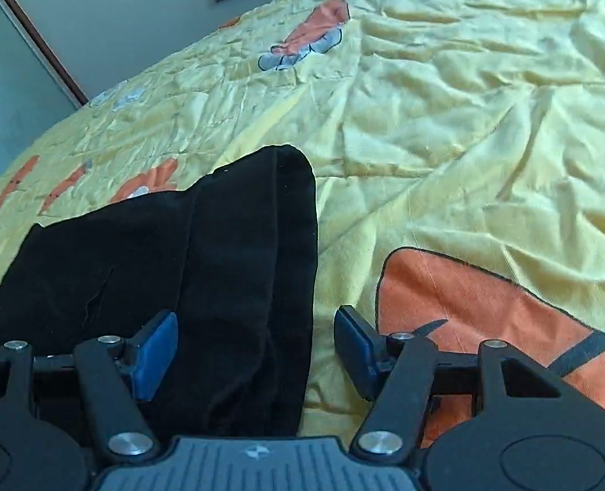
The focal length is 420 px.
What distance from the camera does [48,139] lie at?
2.442 ft

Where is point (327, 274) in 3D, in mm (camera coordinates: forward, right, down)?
(170, 10, 12)

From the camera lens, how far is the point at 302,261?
0.16 metres

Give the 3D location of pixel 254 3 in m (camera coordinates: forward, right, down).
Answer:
(1.288, -0.147, -0.827)

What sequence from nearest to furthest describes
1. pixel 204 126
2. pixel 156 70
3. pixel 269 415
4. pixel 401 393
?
pixel 401 393 → pixel 269 415 → pixel 204 126 → pixel 156 70

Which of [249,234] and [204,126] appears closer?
[249,234]

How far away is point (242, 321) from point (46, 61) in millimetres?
1753

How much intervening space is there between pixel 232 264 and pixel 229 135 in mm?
193

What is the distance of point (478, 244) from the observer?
0.496ft

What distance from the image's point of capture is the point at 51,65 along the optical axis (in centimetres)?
138.6

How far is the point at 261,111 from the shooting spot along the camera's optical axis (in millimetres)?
327

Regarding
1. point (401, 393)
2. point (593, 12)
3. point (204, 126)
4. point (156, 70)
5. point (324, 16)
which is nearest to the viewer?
point (401, 393)

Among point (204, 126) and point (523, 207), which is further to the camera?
point (204, 126)

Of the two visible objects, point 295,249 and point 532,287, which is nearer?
point 532,287

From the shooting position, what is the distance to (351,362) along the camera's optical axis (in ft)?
0.38

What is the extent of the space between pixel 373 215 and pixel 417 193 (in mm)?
22

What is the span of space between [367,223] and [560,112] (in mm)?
113

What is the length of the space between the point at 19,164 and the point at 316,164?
2.462 feet

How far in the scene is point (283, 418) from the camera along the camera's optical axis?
12.2 centimetres

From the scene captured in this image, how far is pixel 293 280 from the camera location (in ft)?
0.50

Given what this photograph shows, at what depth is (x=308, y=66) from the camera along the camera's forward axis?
34.9cm

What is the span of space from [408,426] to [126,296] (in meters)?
0.16

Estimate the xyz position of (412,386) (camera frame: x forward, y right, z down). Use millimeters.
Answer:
(78, 22, 28)
